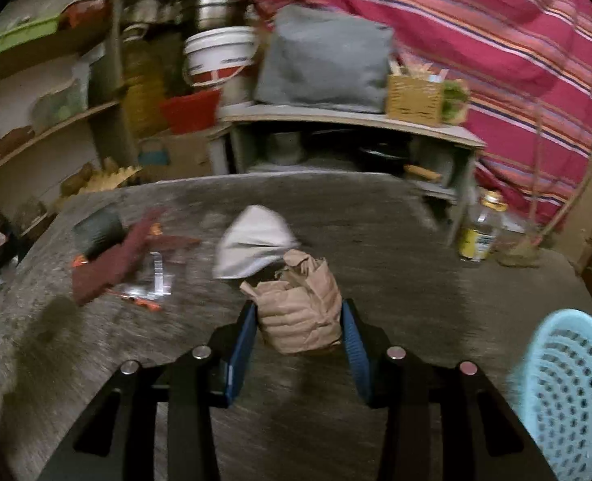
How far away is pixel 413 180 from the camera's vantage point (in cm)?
70.5

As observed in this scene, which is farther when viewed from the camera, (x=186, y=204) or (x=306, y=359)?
(x=186, y=204)

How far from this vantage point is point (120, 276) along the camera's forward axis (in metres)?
0.189

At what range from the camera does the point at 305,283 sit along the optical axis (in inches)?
4.97

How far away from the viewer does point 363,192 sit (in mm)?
351

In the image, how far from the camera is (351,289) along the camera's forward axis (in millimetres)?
219

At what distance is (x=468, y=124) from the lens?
0.799m

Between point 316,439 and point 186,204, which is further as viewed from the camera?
point 186,204

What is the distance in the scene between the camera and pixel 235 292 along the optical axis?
225 mm

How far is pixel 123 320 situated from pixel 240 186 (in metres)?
0.264

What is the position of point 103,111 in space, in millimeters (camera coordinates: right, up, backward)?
(-700, 467, -614)

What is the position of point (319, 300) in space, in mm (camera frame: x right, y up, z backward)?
(11, -29, -119)

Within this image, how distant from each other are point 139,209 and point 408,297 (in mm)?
400

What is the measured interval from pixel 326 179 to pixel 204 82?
0.749 metres

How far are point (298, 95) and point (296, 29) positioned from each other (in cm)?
23.8

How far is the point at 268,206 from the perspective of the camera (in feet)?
1.107

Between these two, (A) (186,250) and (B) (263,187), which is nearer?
(A) (186,250)

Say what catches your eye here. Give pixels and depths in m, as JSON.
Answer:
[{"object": "foil wrapper", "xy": [155, 278], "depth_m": 0.241}, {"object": "bottle", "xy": [480, 229], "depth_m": 0.821}, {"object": "low cabinet", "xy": [350, 136], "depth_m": 0.784}, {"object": "white crumpled paper", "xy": [254, 243], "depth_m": 0.233}, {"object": "dark pouch", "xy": [96, 229], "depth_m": 0.245}, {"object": "crumpled brown paper bag", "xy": [299, 314], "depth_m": 0.115}]
